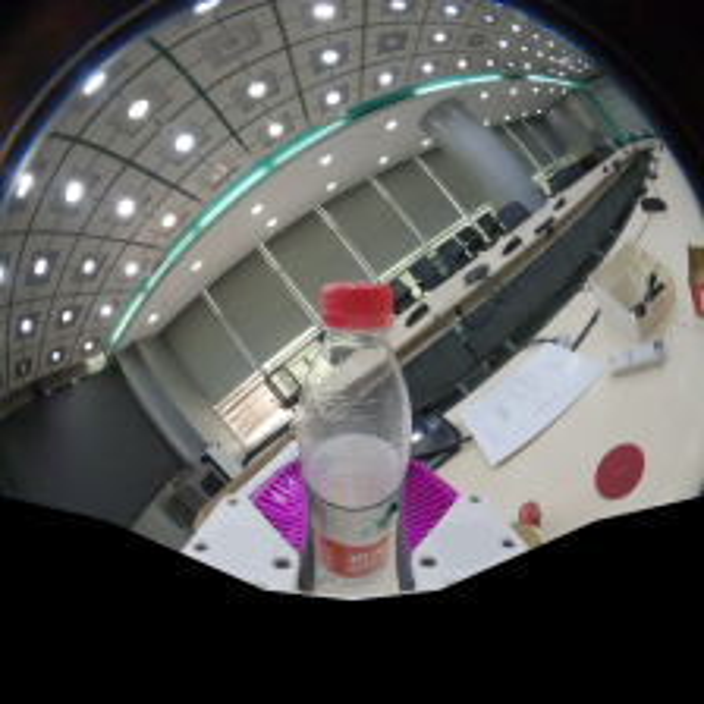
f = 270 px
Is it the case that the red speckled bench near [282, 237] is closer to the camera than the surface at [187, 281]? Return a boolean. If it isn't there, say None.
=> None
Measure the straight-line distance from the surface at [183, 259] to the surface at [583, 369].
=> Approx. 13.2 feet.
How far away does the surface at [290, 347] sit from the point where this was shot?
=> Approx. 16.4 feet.
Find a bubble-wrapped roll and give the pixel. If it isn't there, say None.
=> None
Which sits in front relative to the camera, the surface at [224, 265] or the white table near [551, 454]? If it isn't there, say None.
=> The white table near [551, 454].
